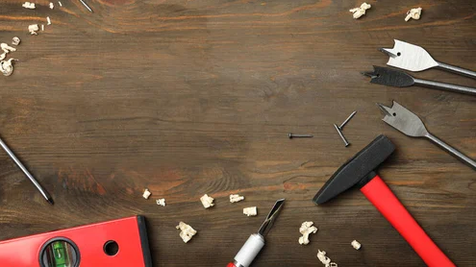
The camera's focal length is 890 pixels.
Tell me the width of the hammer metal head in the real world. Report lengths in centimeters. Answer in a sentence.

From the image, the width of the hammer metal head is estimated at 2.3 cm.

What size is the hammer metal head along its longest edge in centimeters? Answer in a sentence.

Tip to tip, the hammer metal head measures about 9.6 cm.

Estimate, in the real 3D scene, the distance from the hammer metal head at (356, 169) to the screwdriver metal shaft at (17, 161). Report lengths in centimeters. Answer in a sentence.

Taking depth into account, the hammer metal head at (356, 169) and the screwdriver metal shaft at (17, 161) are 33.6 cm apart.

